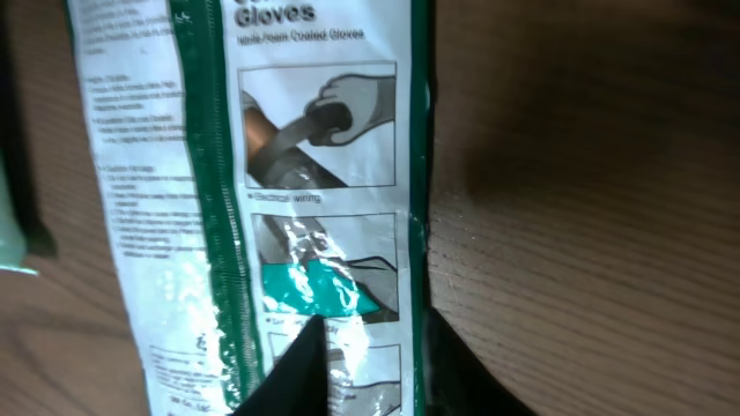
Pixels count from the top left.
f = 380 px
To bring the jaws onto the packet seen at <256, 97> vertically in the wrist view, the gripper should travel 53 mm up.
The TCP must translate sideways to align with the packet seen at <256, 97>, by 36 mm left.
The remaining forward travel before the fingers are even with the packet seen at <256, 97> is 51 mm.
